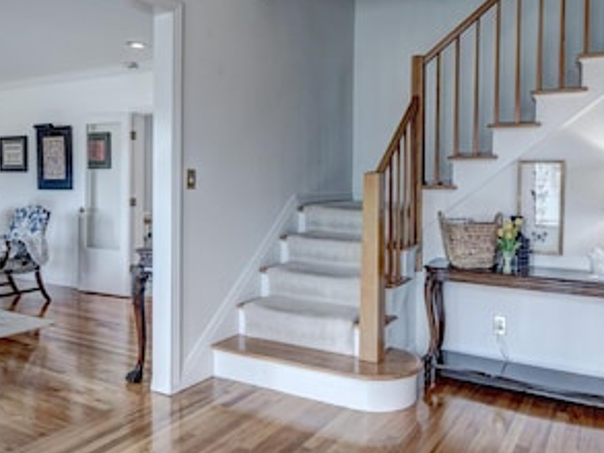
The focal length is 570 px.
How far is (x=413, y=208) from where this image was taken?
3.71 meters

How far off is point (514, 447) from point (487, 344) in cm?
111

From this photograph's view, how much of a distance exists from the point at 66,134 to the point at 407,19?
13.2 feet

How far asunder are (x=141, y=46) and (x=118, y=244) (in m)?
2.20

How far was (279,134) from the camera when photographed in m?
4.07

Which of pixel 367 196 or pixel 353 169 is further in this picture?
pixel 353 169

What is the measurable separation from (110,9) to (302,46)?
1.42 meters

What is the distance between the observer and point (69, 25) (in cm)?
441

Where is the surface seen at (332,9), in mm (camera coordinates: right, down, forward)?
(256, -1824, 4624)

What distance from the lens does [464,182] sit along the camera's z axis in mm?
3625

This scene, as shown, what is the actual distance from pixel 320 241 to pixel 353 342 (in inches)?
34.5

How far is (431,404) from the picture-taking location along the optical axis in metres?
3.17

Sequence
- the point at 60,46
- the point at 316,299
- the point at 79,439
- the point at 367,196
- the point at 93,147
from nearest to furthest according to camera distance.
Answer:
1. the point at 79,439
2. the point at 367,196
3. the point at 316,299
4. the point at 60,46
5. the point at 93,147

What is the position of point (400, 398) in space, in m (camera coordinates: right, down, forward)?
(0.52, 0.90, 3.10)

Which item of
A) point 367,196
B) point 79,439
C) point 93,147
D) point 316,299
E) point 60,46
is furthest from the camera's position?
point 93,147

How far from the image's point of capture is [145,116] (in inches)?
241

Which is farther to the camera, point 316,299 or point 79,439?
point 316,299

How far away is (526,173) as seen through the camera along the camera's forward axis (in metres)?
3.49

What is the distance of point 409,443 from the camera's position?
2713 mm

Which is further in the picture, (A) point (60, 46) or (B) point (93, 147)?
(B) point (93, 147)

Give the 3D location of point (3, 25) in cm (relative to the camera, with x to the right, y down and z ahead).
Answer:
(-237, -161, 441)

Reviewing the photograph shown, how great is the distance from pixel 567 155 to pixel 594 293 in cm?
87

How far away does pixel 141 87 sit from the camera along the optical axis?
19.4ft
